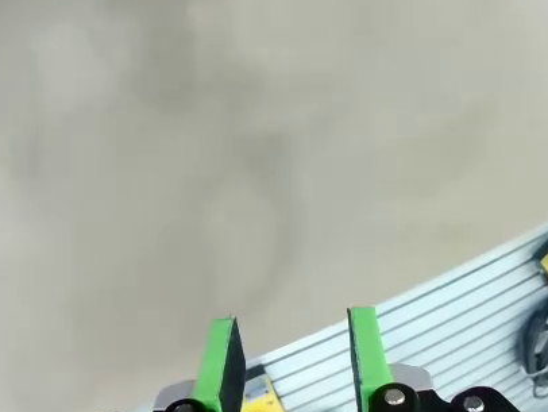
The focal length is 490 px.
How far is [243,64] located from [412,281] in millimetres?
242

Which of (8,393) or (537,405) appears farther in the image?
(537,405)

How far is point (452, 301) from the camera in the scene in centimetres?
62.9

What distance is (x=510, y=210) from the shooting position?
430 millimetres

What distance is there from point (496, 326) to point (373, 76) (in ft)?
1.600

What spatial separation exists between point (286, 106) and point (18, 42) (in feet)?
0.649

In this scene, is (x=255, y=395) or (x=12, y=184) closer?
(x=12, y=184)

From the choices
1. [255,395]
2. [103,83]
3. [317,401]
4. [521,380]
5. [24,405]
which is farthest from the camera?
[521,380]

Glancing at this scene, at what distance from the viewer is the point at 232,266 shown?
38.3 centimetres

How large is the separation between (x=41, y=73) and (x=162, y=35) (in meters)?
0.088

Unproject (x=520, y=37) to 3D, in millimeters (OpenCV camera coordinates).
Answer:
(213, -147, 372)

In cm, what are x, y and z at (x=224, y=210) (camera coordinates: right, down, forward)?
(-3.7, 0.3, 36.6)

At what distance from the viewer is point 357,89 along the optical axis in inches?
14.07

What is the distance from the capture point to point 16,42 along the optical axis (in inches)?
11.47

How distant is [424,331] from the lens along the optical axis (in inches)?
25.01

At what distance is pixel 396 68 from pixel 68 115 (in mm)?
244

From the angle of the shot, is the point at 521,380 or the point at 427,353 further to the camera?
the point at 521,380

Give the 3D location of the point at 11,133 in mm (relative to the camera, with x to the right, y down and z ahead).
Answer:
(-186, -51, 310)

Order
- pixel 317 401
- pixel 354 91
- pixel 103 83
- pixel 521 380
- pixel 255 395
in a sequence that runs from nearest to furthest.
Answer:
1. pixel 103 83
2. pixel 354 91
3. pixel 255 395
4. pixel 317 401
5. pixel 521 380

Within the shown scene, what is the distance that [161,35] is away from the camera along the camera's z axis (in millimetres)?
314

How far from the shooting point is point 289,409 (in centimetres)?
62.7

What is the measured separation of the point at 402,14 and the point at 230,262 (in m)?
0.234

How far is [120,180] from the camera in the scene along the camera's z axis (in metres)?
0.341
